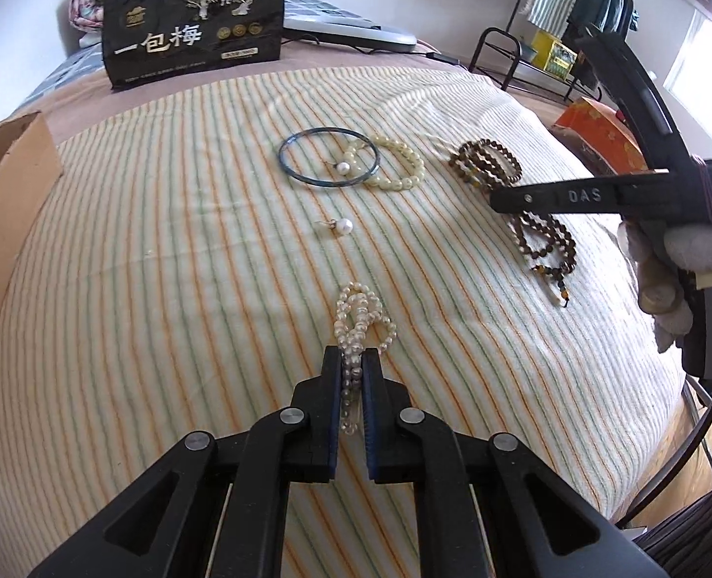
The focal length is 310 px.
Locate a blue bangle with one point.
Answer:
[327,184]

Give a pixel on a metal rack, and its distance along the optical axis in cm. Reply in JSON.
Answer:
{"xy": [520, 61], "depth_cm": 126.1}

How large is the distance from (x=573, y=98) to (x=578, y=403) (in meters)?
3.415

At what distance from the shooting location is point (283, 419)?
77 millimetres

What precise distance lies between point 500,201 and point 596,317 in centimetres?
11.7

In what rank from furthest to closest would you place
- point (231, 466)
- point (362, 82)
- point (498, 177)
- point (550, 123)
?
point (550, 123)
point (362, 82)
point (498, 177)
point (231, 466)

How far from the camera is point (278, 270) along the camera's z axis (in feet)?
0.481

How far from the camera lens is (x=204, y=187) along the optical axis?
0.540 ft

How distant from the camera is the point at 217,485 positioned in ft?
0.204

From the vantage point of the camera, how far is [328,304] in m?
0.143

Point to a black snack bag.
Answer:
(194,27)

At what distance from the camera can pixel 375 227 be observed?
0.173m

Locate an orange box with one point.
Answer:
[604,136]

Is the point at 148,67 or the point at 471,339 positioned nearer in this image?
the point at 471,339

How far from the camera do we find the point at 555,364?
149 millimetres

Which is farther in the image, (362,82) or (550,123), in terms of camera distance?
(550,123)

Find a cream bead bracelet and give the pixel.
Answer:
(411, 165)

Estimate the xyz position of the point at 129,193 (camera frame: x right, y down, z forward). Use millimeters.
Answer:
(-149, -62, 153)

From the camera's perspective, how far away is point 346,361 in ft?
0.396

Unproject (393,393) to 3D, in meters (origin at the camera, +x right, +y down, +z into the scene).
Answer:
(0.012, 0.034, 0.093)

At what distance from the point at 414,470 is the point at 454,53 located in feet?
7.767

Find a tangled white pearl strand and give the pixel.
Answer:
(362, 313)

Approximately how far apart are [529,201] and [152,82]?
41.8cm
